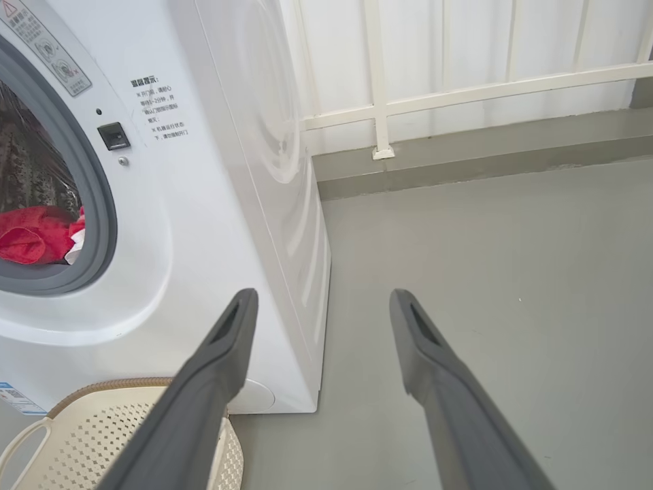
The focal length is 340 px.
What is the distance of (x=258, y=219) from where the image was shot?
358mm

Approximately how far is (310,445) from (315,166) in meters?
0.971

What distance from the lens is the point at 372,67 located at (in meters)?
1.093

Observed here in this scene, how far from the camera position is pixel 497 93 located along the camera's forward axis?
1.133m

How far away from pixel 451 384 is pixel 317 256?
0.611 meters

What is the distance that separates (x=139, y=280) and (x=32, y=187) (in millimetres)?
472

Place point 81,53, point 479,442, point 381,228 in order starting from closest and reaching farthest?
point 479,442 → point 81,53 → point 381,228

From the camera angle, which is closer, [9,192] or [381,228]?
[9,192]

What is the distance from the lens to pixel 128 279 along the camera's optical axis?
39.8 cm

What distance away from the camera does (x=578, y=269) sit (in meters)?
0.710

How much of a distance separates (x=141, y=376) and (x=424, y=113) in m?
1.212

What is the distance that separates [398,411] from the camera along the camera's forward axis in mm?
522

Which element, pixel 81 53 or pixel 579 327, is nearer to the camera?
pixel 81 53

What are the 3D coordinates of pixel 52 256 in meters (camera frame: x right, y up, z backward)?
(-0.395, -0.016, -0.456)

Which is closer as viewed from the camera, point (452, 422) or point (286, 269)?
point (452, 422)

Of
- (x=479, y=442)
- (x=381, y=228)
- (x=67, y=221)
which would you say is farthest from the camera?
(x=381, y=228)

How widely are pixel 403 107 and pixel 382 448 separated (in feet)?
3.403

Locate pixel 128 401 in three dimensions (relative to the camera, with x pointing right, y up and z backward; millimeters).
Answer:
(-316, -249, -498)

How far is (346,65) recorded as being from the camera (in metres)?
1.131

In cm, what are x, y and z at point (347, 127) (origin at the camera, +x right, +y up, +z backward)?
(7.5, 42.7, -126.7)

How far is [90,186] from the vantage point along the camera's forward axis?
0.328 meters

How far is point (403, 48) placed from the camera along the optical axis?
109.8cm

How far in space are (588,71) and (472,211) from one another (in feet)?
2.013
